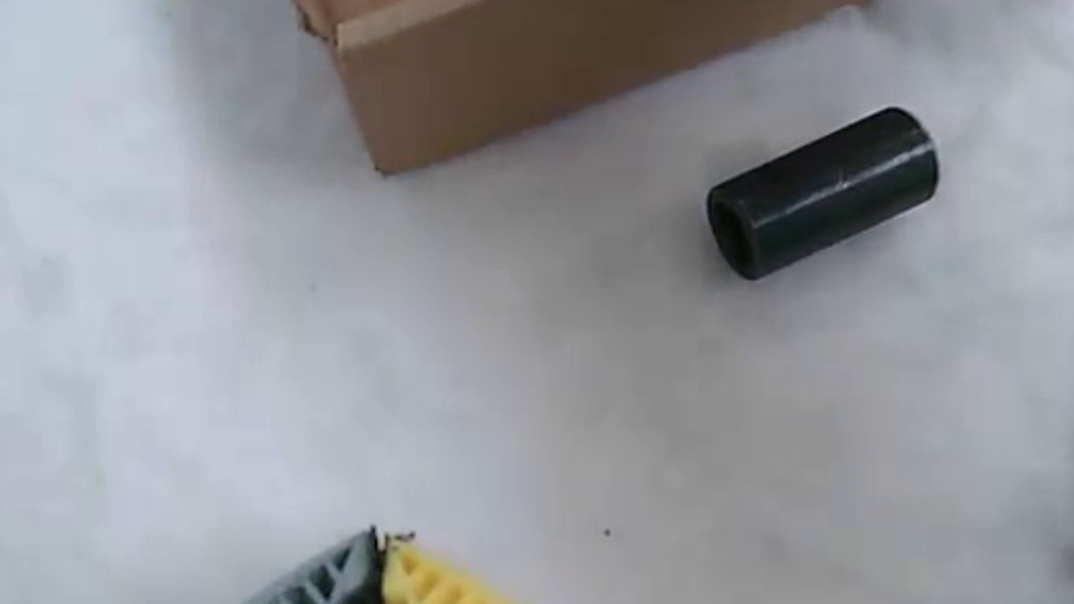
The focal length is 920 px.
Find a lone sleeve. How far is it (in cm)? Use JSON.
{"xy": [820, 189], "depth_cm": 15.7}
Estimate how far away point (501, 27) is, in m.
0.16
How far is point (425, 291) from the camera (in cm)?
17.9
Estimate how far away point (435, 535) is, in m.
0.16
